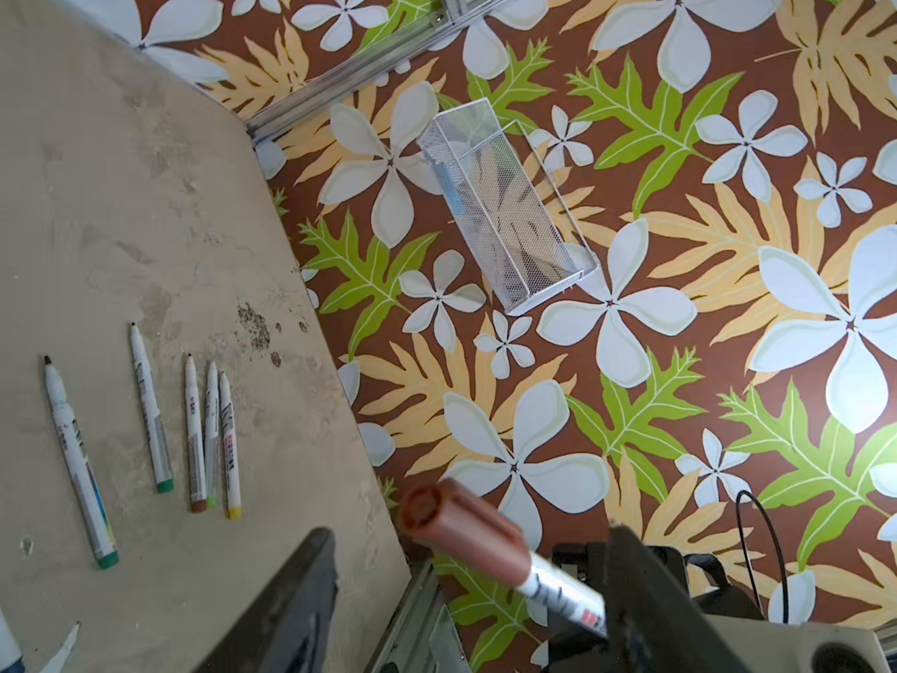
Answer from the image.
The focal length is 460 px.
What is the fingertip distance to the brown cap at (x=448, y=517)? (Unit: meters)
The gap between the jaw tips and the brown cap at (x=448, y=517) is about 0.009 m.

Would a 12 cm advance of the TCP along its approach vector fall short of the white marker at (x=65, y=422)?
yes

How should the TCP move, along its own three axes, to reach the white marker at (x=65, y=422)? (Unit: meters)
In the gripper frame, the offset from the fingertips to the white marker at (x=65, y=422) is 0.260 m left, 0.112 m down and 0.172 m forward.

